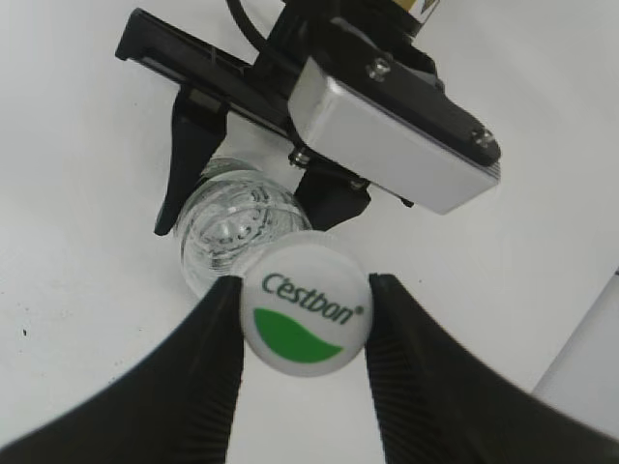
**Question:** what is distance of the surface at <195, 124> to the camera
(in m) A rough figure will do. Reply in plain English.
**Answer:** 0.20 meters from the camera.

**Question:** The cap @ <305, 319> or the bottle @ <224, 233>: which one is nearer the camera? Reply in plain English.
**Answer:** The cap is the nearer one.

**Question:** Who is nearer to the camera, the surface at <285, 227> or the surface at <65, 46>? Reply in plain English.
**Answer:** The surface at <285, 227> is in front.

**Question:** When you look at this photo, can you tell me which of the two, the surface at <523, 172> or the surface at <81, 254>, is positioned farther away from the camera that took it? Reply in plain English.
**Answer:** Farther: the surface at <523, 172>

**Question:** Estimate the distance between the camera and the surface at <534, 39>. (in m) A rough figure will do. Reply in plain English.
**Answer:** It's roughly 0.38 meters from the lens.

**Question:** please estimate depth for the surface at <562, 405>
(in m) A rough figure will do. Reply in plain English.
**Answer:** It's 0.44 meters away.

